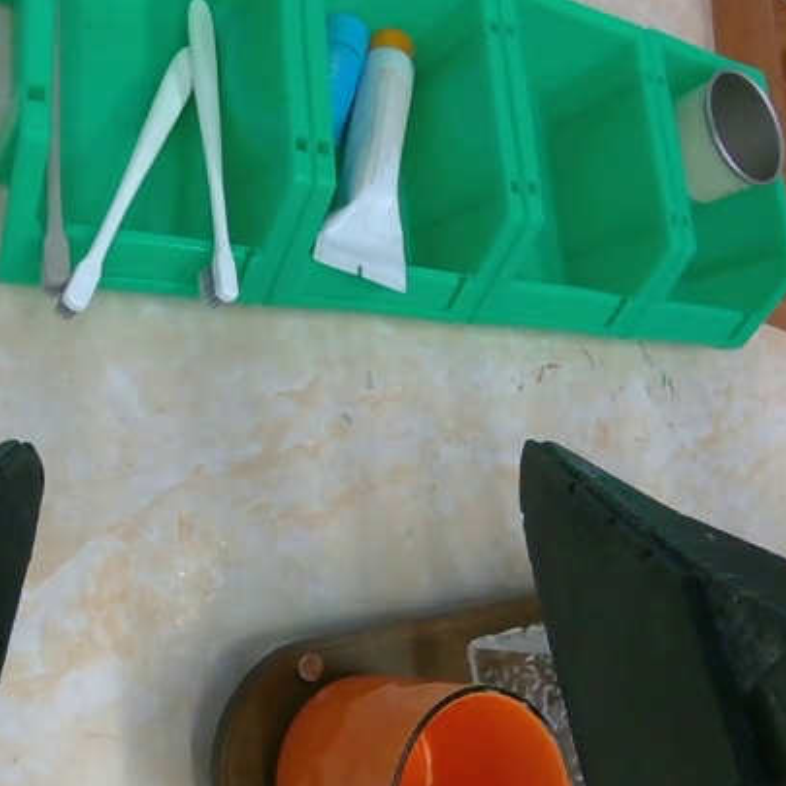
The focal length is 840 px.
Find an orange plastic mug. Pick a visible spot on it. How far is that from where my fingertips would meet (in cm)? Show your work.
Where the fingertips would meet: at (275, 464), depth ≈ 14.9 cm
Orange plastic mug: at (373, 773), depth ≈ 28.3 cm
Forward = object depth − fingertip depth = 28.3 − 14.9 = 13.4 cm
Right of the fingertips ≈ 3.3 cm
Down from the fingertips ≈ 12.2 cm
Straight-line distance = √(forward² + right² + down²) = √(13.4² + 3.3² + 12.2²) = 18.4 cm
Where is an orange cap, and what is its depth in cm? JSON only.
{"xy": [391, 39], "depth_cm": 45.9}
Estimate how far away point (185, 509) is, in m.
0.380
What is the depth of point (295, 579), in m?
0.398
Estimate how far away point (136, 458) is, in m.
0.373
